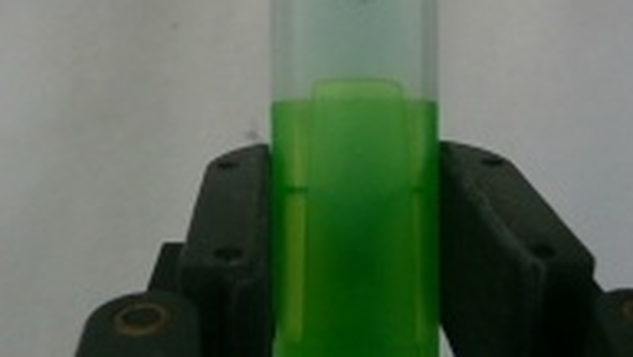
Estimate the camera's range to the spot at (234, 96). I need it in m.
0.166 meters
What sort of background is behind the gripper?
It is a plain, pale grey surface.
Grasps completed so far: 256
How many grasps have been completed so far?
256 grasps have been completed so far.
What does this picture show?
A see-through tube, green in its lower part and pale above, sits between two dark gripper jaws.
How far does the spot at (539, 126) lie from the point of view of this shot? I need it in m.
0.176 meters
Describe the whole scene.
Two black gripper jaws stand on either side of an upright, see-through cylinder. The cylinder is bright green lower down and pale and cloudy at the top. Behind them is a plain, light grey background.
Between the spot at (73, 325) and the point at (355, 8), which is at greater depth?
The spot at (73, 325)
